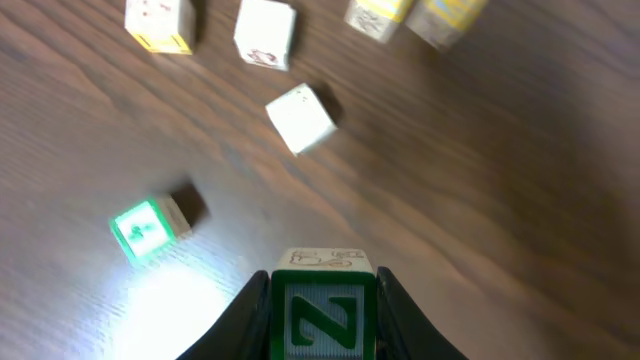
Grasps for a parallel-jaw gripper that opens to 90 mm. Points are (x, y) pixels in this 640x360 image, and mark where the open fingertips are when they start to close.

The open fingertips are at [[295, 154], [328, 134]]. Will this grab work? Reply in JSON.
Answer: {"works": false, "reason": "too_narrow"}

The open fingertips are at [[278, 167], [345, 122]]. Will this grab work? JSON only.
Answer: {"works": true}

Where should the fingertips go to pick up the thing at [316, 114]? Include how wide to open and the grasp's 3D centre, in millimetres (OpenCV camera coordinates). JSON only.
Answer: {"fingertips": [[267, 145], [332, 105]], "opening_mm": 52, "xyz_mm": [-11, -36, 219]}

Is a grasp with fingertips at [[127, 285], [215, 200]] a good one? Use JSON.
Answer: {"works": true}

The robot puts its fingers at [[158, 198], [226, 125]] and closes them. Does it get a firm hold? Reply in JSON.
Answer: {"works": false, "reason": "finger_hits_object"}

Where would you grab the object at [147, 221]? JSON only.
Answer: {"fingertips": [[125, 265], [195, 190]]}

